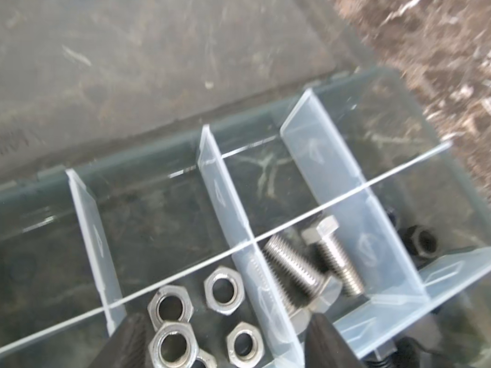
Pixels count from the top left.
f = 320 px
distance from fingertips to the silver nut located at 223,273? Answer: 10.1cm
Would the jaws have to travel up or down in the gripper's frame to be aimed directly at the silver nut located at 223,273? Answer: down
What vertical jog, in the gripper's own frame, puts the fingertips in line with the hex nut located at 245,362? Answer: 9.3cm down
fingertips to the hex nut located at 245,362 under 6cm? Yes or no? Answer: no
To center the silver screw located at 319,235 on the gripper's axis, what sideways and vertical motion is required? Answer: 6.2cm right; 4.6cm down
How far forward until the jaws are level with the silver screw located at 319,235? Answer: 9.6cm
